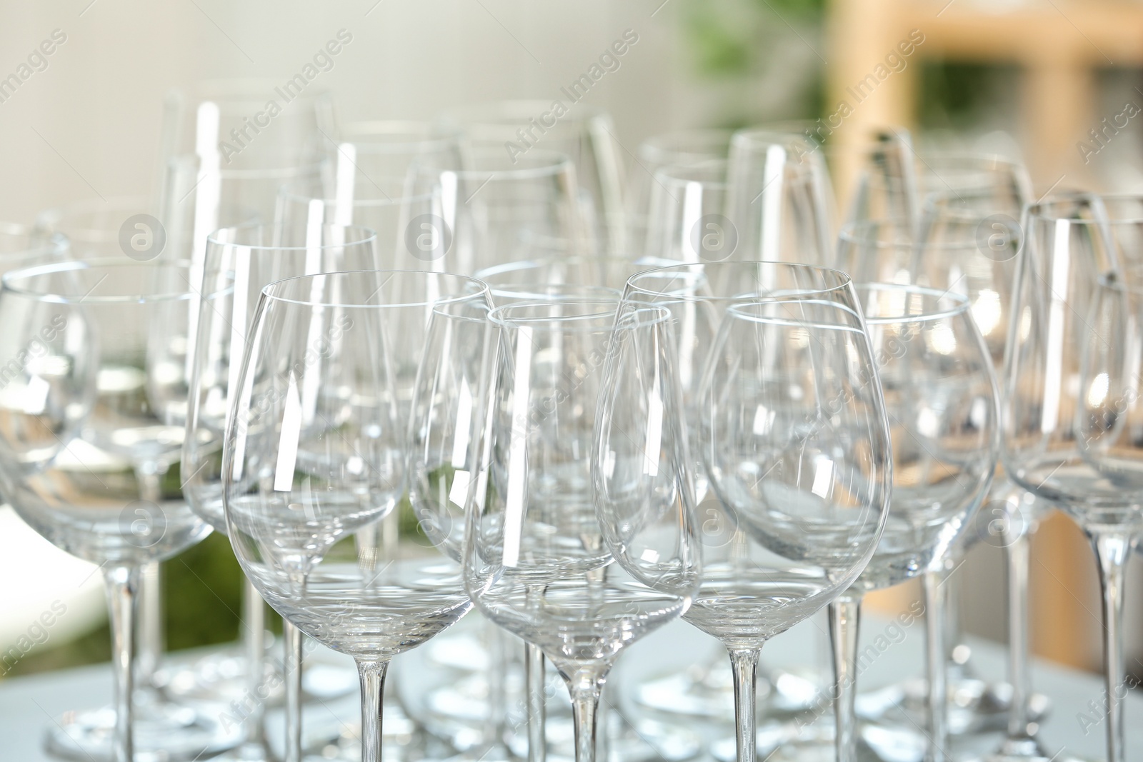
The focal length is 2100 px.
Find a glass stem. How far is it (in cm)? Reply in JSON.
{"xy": [1016, 625], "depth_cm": 79.6}
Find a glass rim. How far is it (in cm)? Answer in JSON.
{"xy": [754, 264], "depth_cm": 64.4}
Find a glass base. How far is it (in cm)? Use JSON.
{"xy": [963, 705], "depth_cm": 80.9}
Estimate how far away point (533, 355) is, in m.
0.57
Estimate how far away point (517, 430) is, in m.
0.58
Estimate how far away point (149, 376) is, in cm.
71.5
